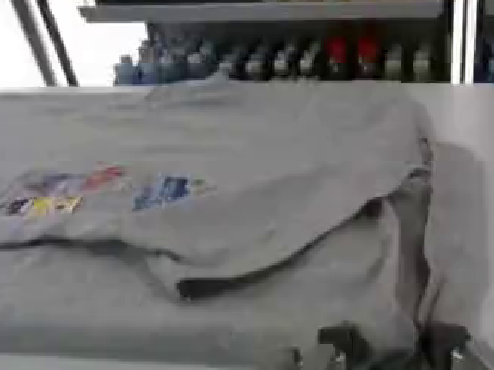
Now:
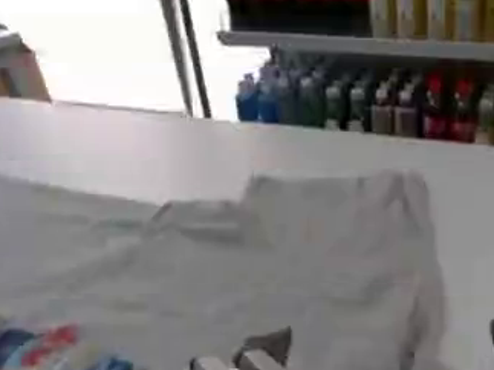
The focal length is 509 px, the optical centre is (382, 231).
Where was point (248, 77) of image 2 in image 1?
[125, 59]
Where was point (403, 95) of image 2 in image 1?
[303, 64]
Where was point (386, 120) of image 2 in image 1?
hidden
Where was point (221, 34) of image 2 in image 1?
[84, 9]
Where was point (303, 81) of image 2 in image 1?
[190, 58]
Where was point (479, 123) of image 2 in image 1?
hidden
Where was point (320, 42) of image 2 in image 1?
[204, 10]
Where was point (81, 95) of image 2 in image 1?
out of view
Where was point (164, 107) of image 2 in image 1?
hidden
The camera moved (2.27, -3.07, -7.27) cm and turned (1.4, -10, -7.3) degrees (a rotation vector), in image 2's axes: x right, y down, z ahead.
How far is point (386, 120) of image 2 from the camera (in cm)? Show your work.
In image 1: hidden, so can't triangulate
Depth by eye: about 139.4 cm
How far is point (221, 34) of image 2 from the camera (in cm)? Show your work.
In image 1: (84, 9)
Lens distortion: small
Without the rotation = (84, 9) rotated by (-1.4, 10, 7.3) degrees = (222, 12)
Disparity in y = 12 - 34 = -22 px
Pixels from centre = 12 - 231 = -219 px
Depth = (focal length * move down - pixels from centre * move ahead) / disparity = (509 * (-3.07) - (-219) * (-7.27)) / (-22) = (-1562.63 - 1592.13) / (-22) = -3154.76 / (-22) = 143.4 cm
